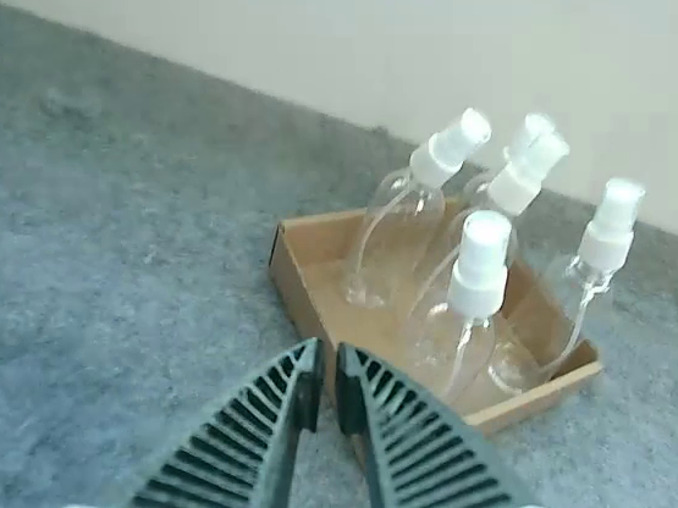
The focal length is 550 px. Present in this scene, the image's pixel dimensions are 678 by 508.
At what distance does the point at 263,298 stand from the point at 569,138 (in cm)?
31.7

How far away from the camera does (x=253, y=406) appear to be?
0.334 feet

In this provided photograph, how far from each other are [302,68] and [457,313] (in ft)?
1.075

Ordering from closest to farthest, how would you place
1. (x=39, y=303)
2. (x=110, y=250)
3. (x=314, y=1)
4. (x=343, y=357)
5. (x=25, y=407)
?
(x=343, y=357) < (x=25, y=407) < (x=39, y=303) < (x=110, y=250) < (x=314, y=1)

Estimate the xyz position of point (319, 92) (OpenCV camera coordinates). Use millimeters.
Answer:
(-18, -147, 502)

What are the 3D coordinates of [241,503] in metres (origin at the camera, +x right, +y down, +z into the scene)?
(-0.014, 0.035, 0.079)

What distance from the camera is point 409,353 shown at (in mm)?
347

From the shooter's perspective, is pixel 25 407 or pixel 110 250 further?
pixel 110 250

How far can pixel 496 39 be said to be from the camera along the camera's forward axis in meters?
0.440

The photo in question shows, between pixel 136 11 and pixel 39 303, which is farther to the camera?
pixel 136 11

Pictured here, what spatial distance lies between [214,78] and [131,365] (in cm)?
30.1

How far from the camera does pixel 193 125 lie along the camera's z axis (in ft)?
1.482

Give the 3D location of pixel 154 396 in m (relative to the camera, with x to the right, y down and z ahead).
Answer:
(-0.094, 0.073, 0.289)

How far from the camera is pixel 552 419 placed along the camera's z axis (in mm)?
339

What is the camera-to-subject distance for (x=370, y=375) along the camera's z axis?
0.367ft

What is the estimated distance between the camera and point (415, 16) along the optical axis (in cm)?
44.1

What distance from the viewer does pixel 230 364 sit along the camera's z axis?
31.2 centimetres

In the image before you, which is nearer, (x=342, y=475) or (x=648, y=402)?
(x=342, y=475)

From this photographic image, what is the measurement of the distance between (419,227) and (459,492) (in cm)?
24.3

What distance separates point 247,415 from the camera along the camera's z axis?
0.098 m

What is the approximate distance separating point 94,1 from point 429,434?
0.517 meters

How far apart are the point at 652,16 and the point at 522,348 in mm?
269

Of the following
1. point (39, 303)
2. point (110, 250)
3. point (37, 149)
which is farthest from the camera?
point (37, 149)
